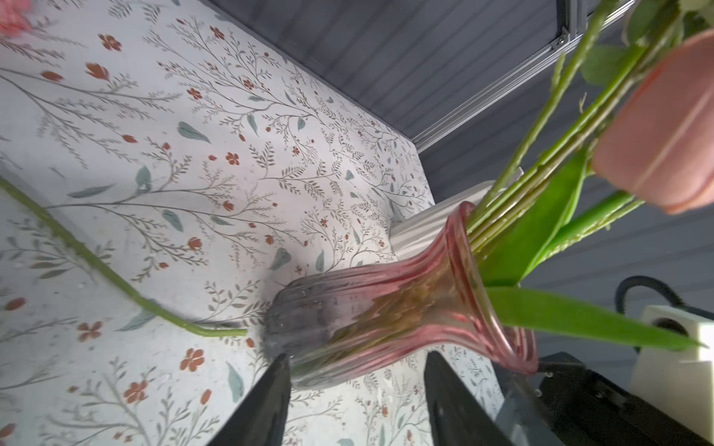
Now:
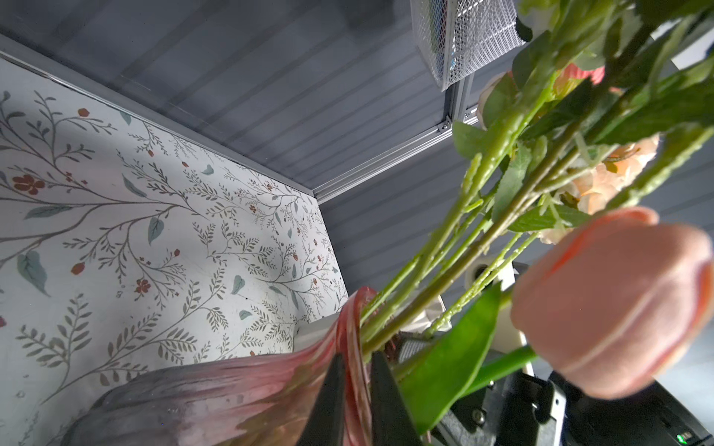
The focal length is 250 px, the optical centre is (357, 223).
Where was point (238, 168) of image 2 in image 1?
[349, 104]
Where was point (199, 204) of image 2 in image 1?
[324, 119]
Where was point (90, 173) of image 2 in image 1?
[270, 85]
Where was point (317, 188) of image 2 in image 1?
[415, 137]
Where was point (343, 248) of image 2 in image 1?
[439, 190]
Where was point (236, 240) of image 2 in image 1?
[348, 149]
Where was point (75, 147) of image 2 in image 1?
[264, 71]
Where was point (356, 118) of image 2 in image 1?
[450, 47]
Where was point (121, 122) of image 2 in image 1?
[283, 62]
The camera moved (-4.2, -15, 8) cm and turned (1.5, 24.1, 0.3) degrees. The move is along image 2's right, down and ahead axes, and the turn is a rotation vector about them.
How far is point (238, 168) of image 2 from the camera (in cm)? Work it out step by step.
Match in image 1: (349, 104)
Lens distortion: small, but non-square pixels can throw off triangulation
Depth ≈ 44.5 cm
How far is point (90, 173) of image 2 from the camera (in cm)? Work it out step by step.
Match in image 1: (270, 85)
Lens distortion: small, but non-square pixels can throw off triangulation
Depth ≈ 23.2 cm
